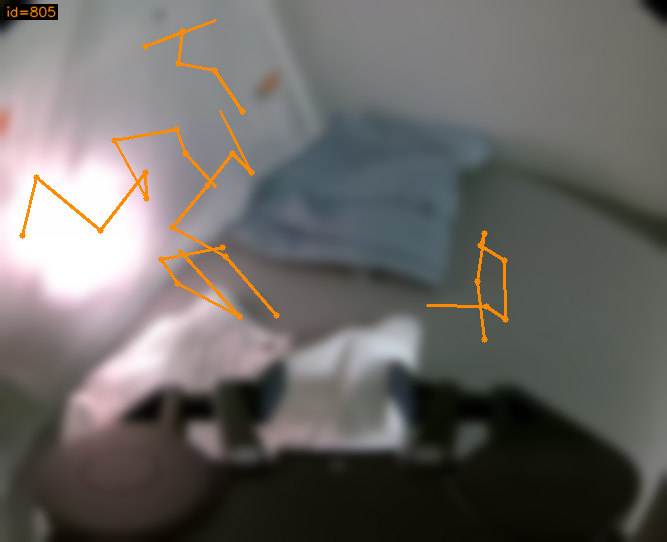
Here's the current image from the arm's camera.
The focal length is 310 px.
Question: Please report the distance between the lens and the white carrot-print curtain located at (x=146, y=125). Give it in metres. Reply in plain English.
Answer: The white carrot-print curtain located at (x=146, y=125) is at a depth of 0.372 m.

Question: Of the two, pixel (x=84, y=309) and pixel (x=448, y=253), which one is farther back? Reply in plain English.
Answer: Depth comparison of pixel (x=84, y=309) and pixel (x=448, y=253): the farther is pixel (x=84, y=309).

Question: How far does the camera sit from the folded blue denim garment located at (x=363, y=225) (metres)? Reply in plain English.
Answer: The distance between the camera and the folded blue denim garment located at (x=363, y=225) comes out to 0.318 m.

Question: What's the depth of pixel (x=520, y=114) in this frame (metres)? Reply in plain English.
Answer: From where the picture was taken, pixel (x=520, y=114) is about 0.337 m away.

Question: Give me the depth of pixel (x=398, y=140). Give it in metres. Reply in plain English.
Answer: Pixel (x=398, y=140) has a depth from the camera of 0.427 m.

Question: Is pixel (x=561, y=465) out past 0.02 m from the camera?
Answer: yep

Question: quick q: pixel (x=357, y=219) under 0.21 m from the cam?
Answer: nope

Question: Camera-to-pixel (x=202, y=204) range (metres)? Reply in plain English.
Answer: Pixel (x=202, y=204) sits 0.510 m from the camera.

